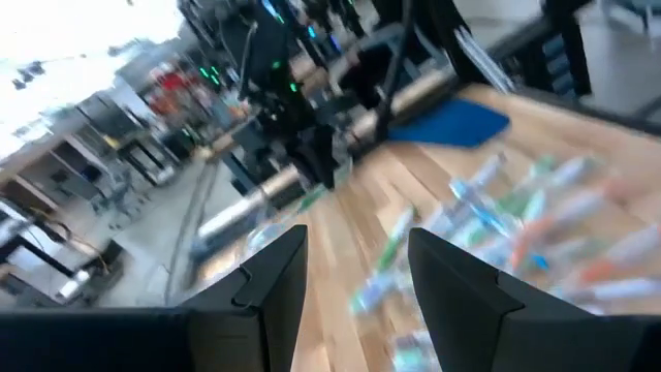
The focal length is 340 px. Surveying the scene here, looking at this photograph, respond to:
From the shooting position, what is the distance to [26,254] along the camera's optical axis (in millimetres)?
3900

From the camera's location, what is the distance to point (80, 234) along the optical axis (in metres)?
4.853

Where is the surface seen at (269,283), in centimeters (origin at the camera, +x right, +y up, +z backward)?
(-1.3, -1.9, -6.8)

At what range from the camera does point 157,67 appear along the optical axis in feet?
16.709

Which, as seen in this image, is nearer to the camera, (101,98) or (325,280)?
(325,280)

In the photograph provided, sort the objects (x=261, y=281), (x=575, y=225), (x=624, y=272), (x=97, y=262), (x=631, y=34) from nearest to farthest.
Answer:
1. (x=261, y=281)
2. (x=624, y=272)
3. (x=575, y=225)
4. (x=631, y=34)
5. (x=97, y=262)

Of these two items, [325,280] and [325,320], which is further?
[325,280]

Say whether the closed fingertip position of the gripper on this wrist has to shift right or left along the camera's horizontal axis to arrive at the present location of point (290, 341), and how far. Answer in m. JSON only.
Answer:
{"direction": "left", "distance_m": 0.020}

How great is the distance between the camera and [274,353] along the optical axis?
6.4 centimetres

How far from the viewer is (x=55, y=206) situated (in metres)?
4.951

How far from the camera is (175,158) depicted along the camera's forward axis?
18.491 ft

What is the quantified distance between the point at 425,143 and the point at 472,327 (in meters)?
0.623

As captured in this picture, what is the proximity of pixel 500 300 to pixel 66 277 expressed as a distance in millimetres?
5292

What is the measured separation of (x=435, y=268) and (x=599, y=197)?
382mm

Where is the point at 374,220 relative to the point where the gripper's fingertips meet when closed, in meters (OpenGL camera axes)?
(0.059, -0.033, -0.449)

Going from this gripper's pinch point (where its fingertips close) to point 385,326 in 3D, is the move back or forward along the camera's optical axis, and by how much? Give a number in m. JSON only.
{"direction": "forward", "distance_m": 0.280}

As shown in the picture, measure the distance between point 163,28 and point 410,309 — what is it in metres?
5.875

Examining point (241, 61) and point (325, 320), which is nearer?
point (241, 61)

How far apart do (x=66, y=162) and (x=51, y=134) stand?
1.438ft

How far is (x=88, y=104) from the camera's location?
4917 millimetres

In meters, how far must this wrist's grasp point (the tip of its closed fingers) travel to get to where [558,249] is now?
0.320

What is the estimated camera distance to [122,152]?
17.439 ft

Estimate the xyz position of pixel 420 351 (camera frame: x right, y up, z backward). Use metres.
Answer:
(0.089, -0.164, -0.336)

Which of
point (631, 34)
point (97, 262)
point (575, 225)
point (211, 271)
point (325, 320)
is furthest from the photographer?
point (97, 262)

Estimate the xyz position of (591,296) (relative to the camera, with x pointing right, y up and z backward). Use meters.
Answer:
(0.223, -0.092, -0.285)

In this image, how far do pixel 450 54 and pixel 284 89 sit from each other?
17.78 inches

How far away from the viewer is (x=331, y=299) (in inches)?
18.67
